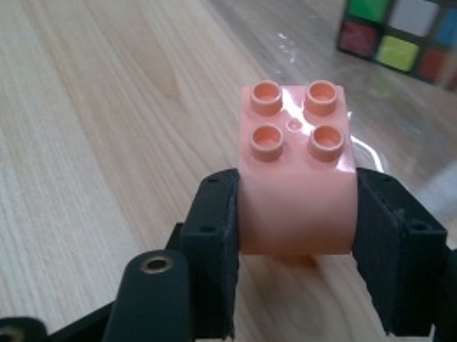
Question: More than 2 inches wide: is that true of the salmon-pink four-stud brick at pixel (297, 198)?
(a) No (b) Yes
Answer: a

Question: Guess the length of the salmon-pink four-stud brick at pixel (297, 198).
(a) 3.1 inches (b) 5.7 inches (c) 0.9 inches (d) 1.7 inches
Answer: d

